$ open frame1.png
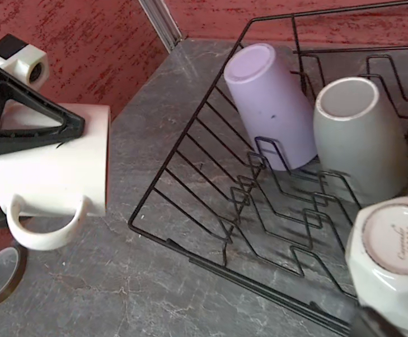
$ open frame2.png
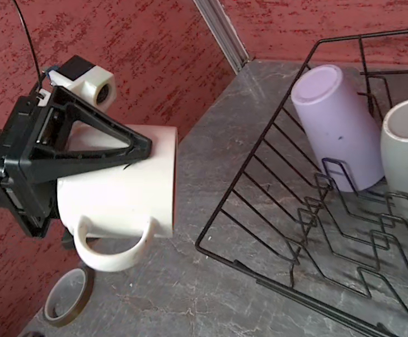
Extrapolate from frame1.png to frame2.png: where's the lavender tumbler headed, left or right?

Right

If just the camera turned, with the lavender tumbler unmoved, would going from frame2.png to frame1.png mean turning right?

Yes

